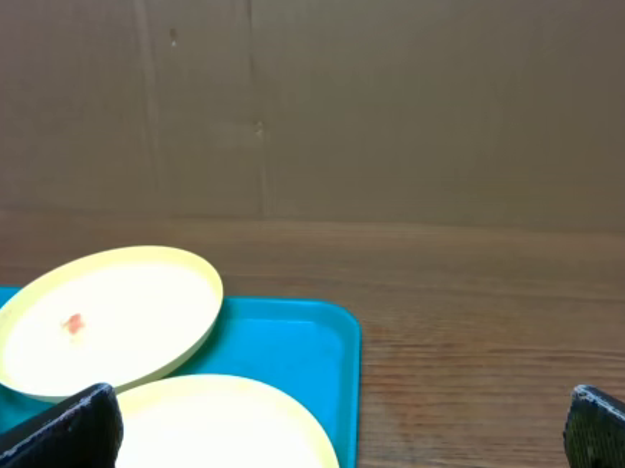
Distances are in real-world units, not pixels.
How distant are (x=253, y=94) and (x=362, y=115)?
5.56 inches

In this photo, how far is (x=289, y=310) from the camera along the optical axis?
1.396 feet

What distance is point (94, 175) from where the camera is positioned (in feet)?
2.231

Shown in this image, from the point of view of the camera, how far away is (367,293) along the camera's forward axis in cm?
47.2

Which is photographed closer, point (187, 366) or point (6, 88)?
point (187, 366)

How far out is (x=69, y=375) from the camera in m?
0.366

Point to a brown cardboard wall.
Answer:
[460,98]

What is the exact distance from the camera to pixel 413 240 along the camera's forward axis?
58.1 cm

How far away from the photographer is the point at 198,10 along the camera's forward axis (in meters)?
0.571

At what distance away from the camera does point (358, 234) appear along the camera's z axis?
23.59 inches

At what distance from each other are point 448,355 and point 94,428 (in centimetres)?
33.9

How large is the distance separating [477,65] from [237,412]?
1.519 ft

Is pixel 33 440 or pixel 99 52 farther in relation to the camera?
pixel 99 52

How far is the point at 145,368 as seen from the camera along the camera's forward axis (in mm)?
370

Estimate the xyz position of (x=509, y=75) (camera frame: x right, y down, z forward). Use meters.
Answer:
(0.234, -0.189, 0.540)

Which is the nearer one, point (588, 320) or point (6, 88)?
point (588, 320)

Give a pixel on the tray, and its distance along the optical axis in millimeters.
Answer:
[302, 342], 400 millimeters

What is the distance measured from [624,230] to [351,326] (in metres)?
0.432

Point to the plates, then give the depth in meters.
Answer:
(101, 320), 0.424 meters

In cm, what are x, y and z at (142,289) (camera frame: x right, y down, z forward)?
(-16.2, 5.3, 45.8)
